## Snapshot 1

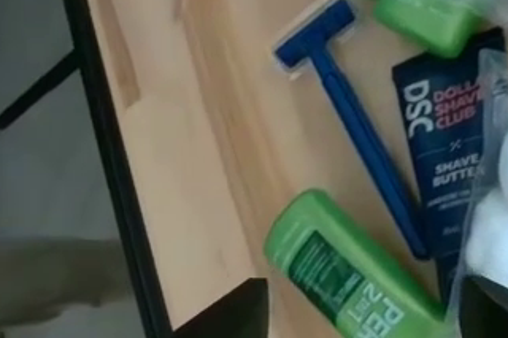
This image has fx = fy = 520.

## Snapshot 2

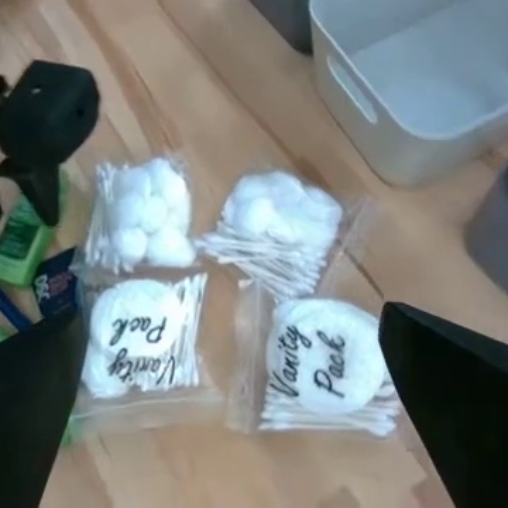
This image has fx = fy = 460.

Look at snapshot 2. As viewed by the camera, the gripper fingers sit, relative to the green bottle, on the right.
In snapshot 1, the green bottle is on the right.
